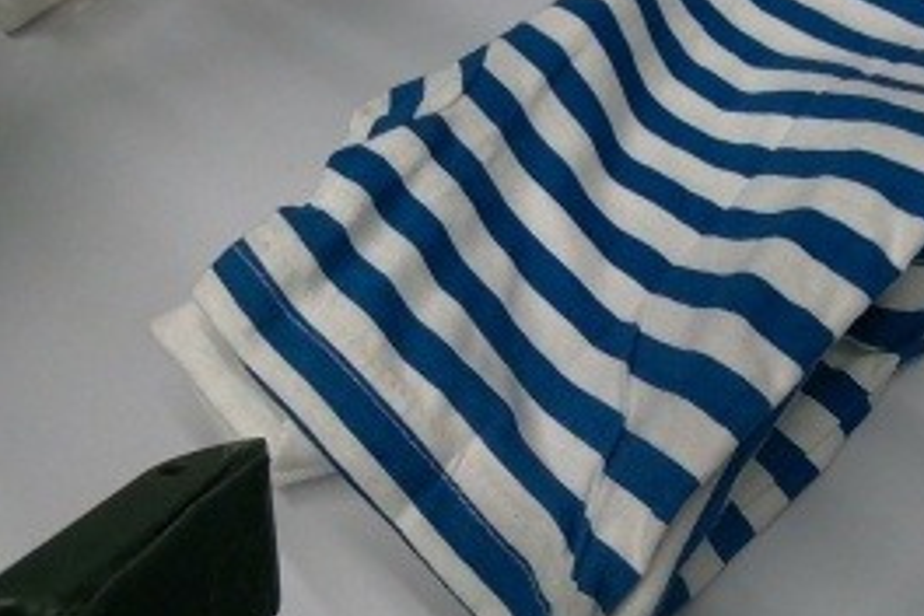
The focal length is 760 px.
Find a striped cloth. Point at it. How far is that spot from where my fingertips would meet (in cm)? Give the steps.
Where the fingertips would meet: at (629, 464), depth ~ 11.2 cm
Striped cloth: at (649, 225), depth ~ 17.7 cm
Ahead = object depth - fingertip depth = 17.7 - 11.2 = 6.5 cm
Right of the fingertips ~ 1.0 cm
Down from the fingertips ~ -5.1 cm
Straight-line distance = sqrt(ahead**2 + right**2 + down**2) = sqrt(6.5**2 + 1.0**2 + (-5.1)**2) = 8.3 cm
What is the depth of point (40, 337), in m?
0.231
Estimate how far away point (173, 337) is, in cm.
16.7
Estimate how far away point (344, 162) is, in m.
0.169
